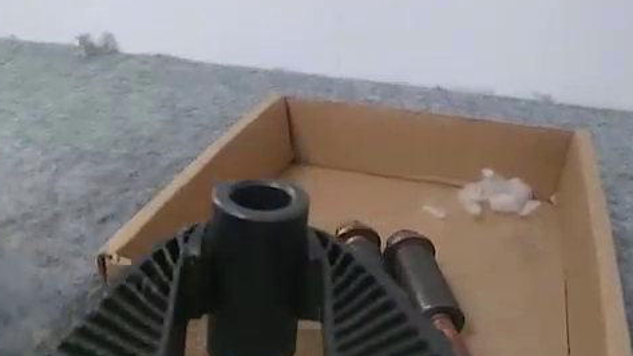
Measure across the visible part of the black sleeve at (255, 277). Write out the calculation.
Physical size ≈ 1.8 cm
Endpoints: (212, 277), (307, 278)
Size in the image = √((307 - 212)² + (278 - 277)²) = 95 px
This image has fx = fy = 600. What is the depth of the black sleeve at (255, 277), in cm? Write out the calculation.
Distance = focal length × physical size / size in the image = 600 × 1.8 / 95 = 11.4 cm
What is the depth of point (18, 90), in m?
0.435
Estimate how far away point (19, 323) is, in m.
0.223
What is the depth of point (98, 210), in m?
0.289
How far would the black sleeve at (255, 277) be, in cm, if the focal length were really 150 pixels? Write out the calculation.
Distance = focal length × physical size / size in the image = 150 × 1.8 / 95 = 2.8 cm
